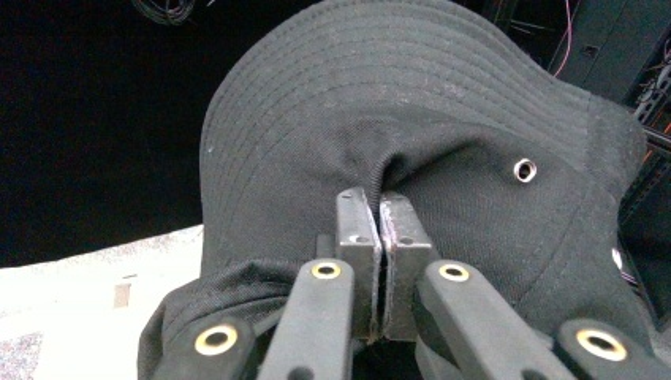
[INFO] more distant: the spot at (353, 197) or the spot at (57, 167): The spot at (57, 167).
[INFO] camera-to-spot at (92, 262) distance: 1080 mm.
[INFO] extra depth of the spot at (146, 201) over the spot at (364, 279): 1019 mm.
